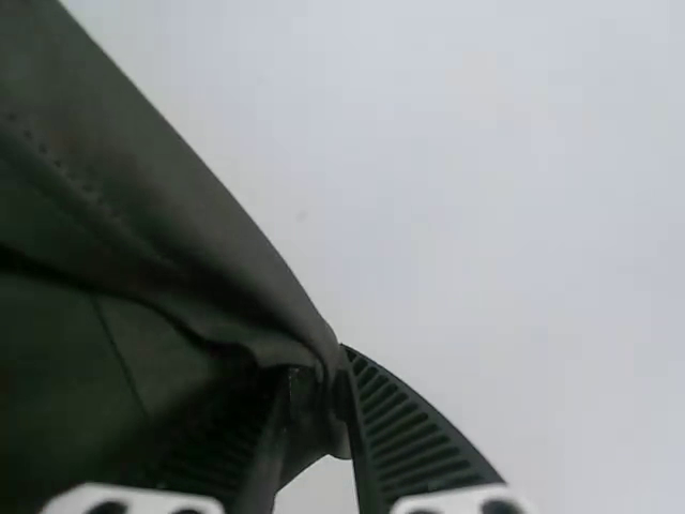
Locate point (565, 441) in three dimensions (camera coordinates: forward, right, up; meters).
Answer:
(0.293, 0.137, -0.113)

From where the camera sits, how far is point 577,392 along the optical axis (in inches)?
11.36

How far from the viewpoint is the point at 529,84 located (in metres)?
0.264

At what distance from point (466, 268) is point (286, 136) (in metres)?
0.132

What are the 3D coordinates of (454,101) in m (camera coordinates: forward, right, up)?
(0.271, 0.065, 0.085)

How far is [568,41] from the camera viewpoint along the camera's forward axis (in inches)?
10.21

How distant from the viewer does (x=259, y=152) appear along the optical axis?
0.290 metres

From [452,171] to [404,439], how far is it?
8.32 inches

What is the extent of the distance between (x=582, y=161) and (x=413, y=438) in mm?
231

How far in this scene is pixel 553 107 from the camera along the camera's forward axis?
26.5 centimetres

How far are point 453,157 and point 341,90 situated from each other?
74 millimetres

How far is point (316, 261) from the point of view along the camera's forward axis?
29.6 centimetres

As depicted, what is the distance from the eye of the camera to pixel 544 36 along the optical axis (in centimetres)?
26.0

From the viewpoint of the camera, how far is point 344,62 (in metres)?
0.272
